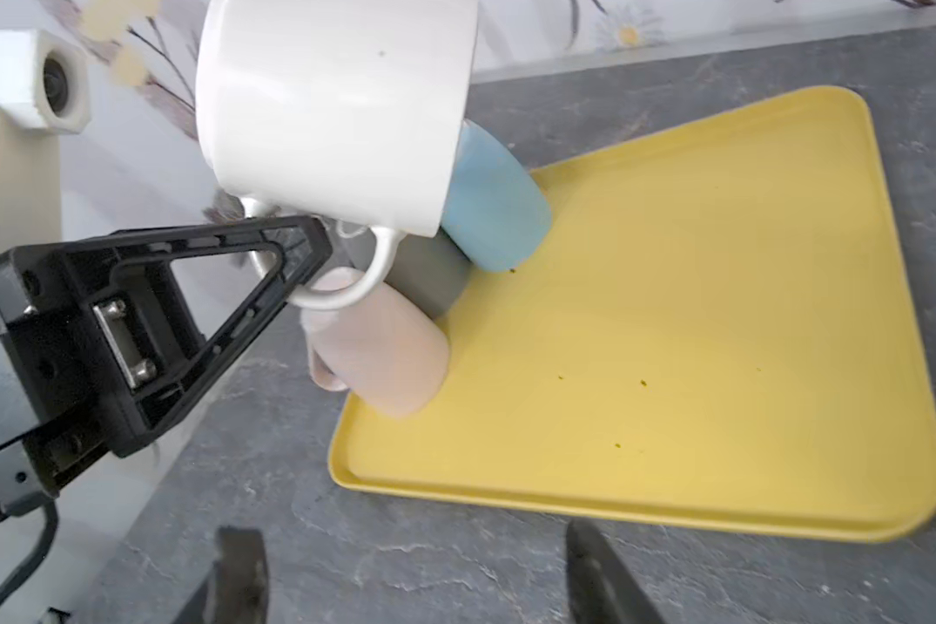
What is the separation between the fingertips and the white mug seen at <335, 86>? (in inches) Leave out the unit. 4.8
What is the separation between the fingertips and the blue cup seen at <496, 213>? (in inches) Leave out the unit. 14.7
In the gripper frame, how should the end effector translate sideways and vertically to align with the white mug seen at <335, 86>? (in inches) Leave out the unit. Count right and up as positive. [-0.8, 1.7]
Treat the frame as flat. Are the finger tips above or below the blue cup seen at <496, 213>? below
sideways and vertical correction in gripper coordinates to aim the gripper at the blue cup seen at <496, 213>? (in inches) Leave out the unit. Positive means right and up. [2.7, -4.4]
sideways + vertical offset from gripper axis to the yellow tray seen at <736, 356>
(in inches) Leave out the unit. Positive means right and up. [7.2, -4.9]
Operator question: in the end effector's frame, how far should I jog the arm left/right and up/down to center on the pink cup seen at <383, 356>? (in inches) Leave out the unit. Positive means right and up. [-0.7, -7.4]
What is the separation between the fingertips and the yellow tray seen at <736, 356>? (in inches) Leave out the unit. 11.8
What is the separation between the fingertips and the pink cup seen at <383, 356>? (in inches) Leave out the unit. 13.5
